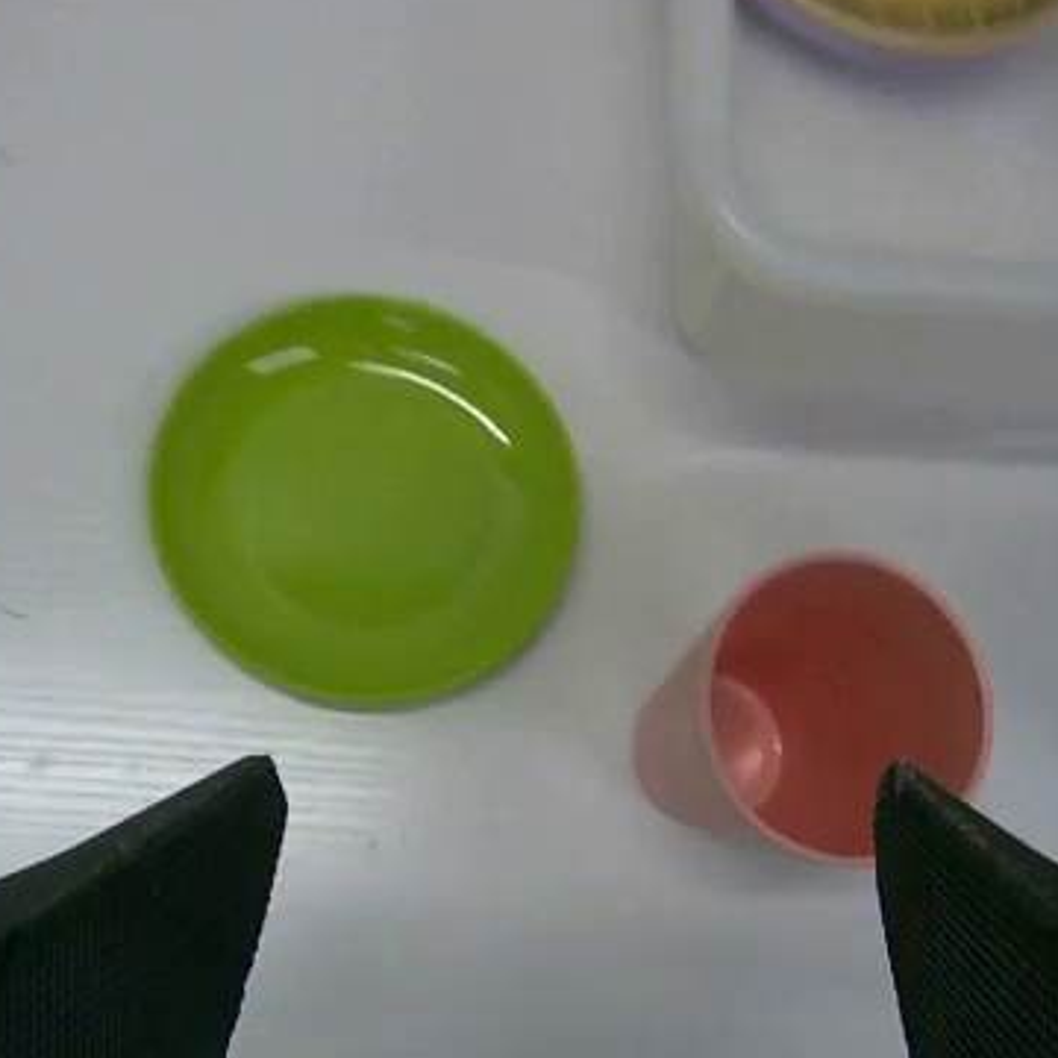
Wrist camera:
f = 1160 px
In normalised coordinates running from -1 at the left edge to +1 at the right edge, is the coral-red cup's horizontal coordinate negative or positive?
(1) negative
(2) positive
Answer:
(2)
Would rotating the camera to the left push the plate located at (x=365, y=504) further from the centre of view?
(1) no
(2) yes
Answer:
(1)
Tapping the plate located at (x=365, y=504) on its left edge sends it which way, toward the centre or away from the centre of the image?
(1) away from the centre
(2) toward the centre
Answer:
(2)
